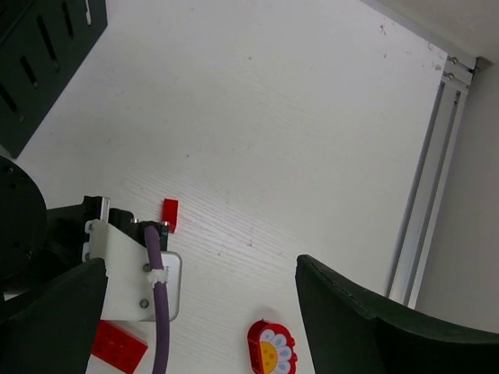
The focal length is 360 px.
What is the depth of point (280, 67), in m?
0.451
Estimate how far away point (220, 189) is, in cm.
40.7
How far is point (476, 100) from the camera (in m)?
0.539
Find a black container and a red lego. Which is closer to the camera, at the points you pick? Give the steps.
Black container: at (2, 57), depth ≈ 26.0 cm
Red lego: at (116, 346), depth ≈ 33.7 cm
Compare the depths: 26.0 < 33.7
Answer: black container
